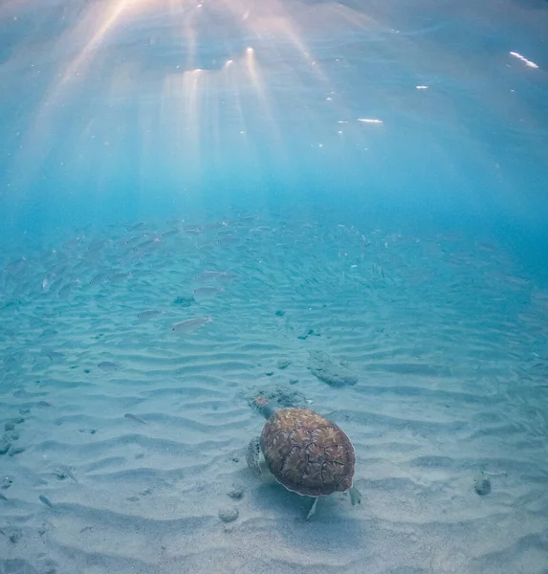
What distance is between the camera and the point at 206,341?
8.77 meters

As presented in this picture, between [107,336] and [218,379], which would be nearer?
[218,379]

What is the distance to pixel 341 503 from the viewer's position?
4434mm

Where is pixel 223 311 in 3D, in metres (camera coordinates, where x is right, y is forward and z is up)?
(-1.49, 10.59, -0.72)

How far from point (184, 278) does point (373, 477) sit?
981cm

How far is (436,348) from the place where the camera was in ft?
29.2

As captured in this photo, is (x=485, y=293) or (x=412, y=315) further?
(x=485, y=293)

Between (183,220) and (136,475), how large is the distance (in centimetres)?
2033

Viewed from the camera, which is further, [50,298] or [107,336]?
[50,298]

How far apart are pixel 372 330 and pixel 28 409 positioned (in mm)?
7832

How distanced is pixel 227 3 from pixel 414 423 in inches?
569

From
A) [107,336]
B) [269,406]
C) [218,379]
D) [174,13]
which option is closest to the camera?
[269,406]

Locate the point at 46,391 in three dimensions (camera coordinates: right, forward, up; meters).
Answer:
(-4.46, 7.07, -2.05)

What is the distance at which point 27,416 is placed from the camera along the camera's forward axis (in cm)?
638

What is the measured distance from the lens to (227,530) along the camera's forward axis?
4145 millimetres

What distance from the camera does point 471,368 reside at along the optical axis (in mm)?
8125

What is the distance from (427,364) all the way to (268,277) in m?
6.78

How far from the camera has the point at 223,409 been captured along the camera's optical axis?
6.25m

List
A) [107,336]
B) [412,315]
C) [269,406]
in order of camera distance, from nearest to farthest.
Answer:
[269,406]
[107,336]
[412,315]

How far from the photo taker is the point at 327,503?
4.41 m

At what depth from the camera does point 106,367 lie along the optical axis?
7.68m

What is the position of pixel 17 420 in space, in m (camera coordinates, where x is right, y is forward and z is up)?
(-4.42, 6.22, -2.30)

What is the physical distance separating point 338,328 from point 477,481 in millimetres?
5129
